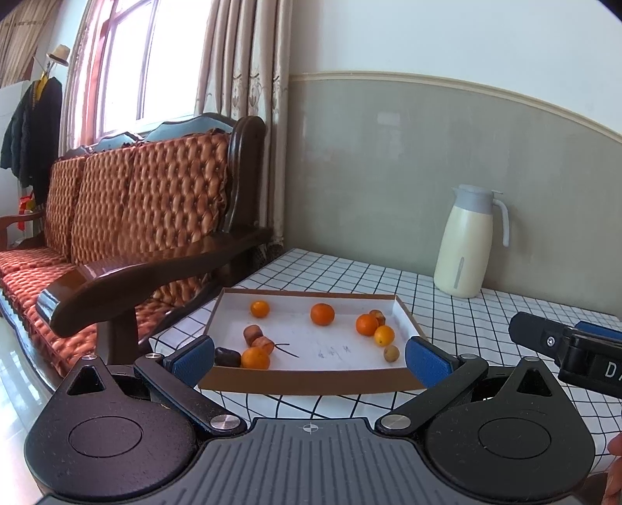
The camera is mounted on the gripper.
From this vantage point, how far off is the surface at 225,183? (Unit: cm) Approx. 75.0 centimetres
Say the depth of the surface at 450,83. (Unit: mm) Approx. 612 millimetres
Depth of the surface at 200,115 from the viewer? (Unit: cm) Approx. 80.5 centimetres
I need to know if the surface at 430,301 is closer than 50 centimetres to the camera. No
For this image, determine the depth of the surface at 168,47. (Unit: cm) Approx. 97.8 centimetres
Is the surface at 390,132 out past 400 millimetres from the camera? Yes
